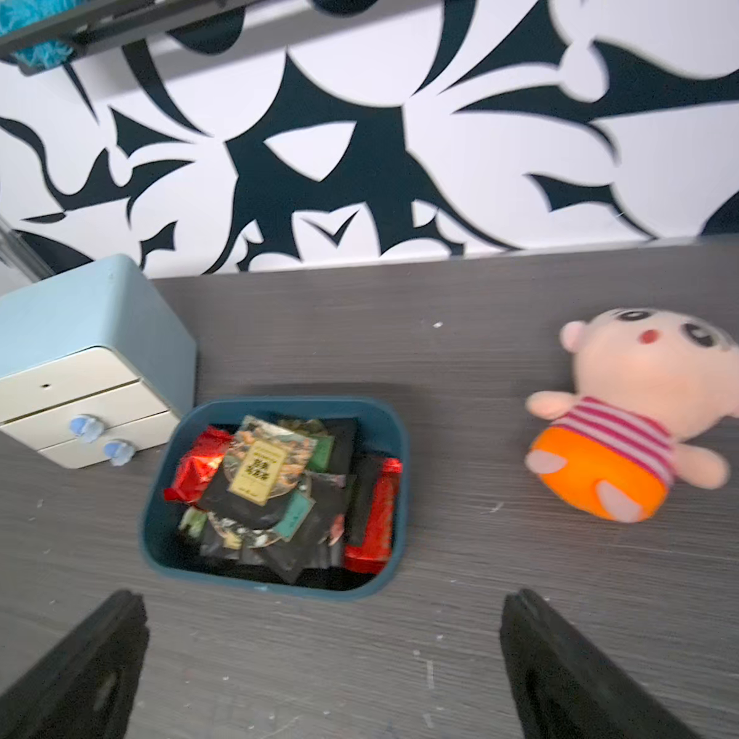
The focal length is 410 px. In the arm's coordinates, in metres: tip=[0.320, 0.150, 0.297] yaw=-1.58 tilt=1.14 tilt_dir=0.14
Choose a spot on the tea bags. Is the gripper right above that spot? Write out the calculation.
Tea bags: pixel (259, 471)
Spot straight below the gripper: (451, 679)
Gap right in the image ≈ -0.141 m
Gap up in the image ≈ 0.142 m
Image right, in the arm's axes = (cos(yaw), sin(yaw)) = (cos(-1.58), sin(-1.58)) = (-0.009, -1.000)
Image up, in the arm's axes = (-sin(yaw), cos(yaw)) = (1.000, -0.009)
Move = gap right · image right + gap up · image up = -0.141 · (-0.009, -1.000) + 0.142 · (1.000, -0.009) = (0.143, 0.140) m
New position = tip + move = (0.320, 0.150) + (0.143, 0.140) = (0.463, 0.290) m
Length of the move = √(0.143² + 0.140²) = 0.200 m
Lined up (within 0.02 m)? 0.200 ≥ 0.02, so no
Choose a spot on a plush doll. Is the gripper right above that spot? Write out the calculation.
Plush doll: pixel (638, 423)
Spot straight below the gripper: (451, 679)
Gap right in the image ≈ 0.167 m
Gap up in the image ≈ 0.145 m
Image right, in the arm's axes = (cos(yaw), sin(yaw)) = (cos(-1.58), sin(-1.58)) = (-0.009, -1.000)
Image up, in the arm's axes = (-sin(yaw), cos(yaw)) = (1.000, -0.009)
Move = gap right · image right + gap up · image up = 0.167 · (-0.009, -1.000) + 0.145 · (1.000, -0.009) = (0.143, -0.168) m
New position = tip + move = (0.320, 0.150) + (0.143, -0.168) = (0.463, -0.018) m
Length of the move = √(0.143² + (-0.168)²) = 0.221 m
Lined up (within 0.02 m)? 0.221 ≥ 0.02, so no
